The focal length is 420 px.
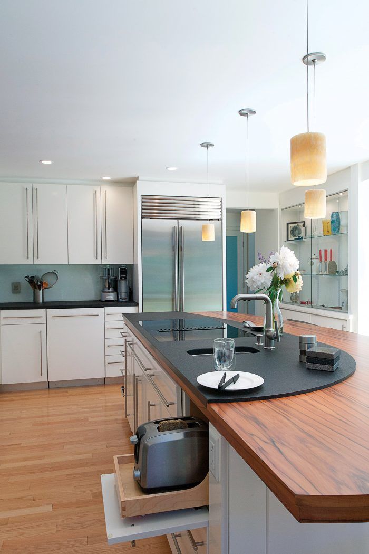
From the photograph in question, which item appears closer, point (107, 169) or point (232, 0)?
point (232, 0)

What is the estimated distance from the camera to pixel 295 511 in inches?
31.0

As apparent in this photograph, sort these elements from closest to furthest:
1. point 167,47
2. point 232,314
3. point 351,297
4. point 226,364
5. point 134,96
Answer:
1. point 226,364
2. point 167,47
3. point 134,96
4. point 232,314
5. point 351,297

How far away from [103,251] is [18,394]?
74.8 inches

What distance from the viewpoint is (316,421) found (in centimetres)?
115

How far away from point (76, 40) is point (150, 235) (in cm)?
303

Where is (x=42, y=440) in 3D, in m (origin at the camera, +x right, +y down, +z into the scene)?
(-1.12, 1.30, 3.32)

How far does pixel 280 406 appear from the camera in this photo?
1.28 m

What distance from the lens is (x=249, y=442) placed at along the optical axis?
3.32 feet

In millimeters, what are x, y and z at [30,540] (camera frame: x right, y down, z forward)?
(-767, 1310, 2088)

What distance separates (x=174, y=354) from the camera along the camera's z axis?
1.97m

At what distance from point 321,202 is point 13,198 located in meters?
3.69

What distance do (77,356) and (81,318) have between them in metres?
0.44

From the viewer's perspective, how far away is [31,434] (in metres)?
3.46

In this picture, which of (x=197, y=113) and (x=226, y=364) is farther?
(x=197, y=113)

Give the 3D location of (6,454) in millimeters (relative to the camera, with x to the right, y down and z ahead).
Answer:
(-1302, 1298, 3072)

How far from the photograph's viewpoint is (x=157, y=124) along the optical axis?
3238mm

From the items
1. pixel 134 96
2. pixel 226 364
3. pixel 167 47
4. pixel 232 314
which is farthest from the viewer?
pixel 232 314

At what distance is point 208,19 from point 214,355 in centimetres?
148

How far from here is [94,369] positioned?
4969 millimetres

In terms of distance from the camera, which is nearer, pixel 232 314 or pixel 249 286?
pixel 249 286

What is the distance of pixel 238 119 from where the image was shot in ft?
10.2

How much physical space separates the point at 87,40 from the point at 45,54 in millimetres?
289
